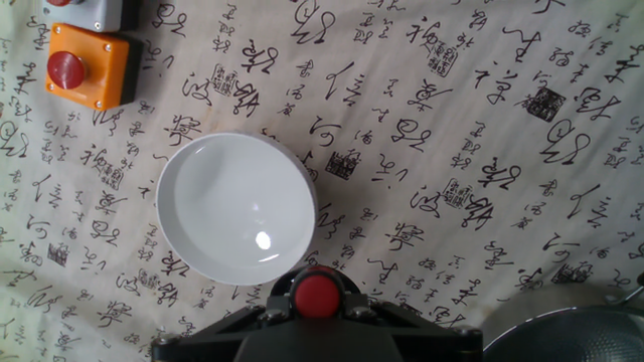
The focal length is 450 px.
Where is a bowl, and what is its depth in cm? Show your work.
Pixel: (238, 209)
Edges: (236, 133), (236, 285)
Size in pixels = 285 − 133 = 152 px
Physical size ≈ 17.8 cm
Depth = focal length × physical size / size in pixels = 450 × 17.8 / 152 = 52.7 cm
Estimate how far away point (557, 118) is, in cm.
49.5
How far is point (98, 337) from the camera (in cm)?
68.8
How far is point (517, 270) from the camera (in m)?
0.554
